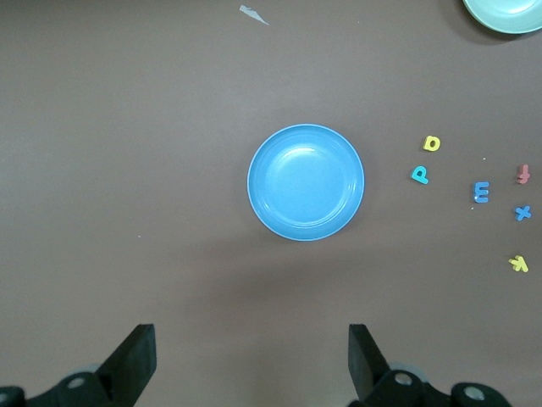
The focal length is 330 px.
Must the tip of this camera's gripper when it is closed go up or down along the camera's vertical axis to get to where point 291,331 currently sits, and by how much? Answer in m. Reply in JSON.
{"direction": "down", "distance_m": 0.172}

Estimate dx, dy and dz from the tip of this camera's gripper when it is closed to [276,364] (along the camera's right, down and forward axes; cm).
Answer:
(1.6, 24.0, 46.6)

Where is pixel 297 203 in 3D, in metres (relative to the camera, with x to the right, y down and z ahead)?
(0.042, -0.006, 0.574)

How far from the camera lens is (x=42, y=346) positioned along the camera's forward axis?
0.63 meters

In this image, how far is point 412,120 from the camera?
0.56m

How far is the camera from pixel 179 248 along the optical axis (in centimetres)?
59.7

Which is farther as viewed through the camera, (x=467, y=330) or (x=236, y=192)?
(x=467, y=330)

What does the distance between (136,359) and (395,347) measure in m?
0.61

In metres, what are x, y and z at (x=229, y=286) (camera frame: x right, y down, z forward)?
(-0.082, 0.146, 0.608)

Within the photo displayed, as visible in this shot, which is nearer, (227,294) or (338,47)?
(338,47)

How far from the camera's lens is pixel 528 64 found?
0.55m

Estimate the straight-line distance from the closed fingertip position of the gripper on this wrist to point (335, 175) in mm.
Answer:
435

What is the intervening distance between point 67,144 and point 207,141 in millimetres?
247

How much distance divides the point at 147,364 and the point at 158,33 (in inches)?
21.79

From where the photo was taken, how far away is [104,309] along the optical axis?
2.016 feet

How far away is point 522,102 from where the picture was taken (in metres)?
0.56

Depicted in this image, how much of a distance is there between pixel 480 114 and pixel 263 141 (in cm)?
37.7

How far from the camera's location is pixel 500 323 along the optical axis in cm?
61.9

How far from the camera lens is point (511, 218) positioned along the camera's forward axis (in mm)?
589

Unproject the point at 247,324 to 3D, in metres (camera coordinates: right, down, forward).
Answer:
(-0.049, 0.221, 0.619)

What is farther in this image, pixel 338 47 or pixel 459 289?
pixel 459 289

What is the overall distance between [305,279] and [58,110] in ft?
1.72

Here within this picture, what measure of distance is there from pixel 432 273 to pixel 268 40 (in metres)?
0.51

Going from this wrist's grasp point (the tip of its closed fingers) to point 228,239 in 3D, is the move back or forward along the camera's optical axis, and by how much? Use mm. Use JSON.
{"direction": "forward", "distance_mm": 430}

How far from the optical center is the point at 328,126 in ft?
1.85
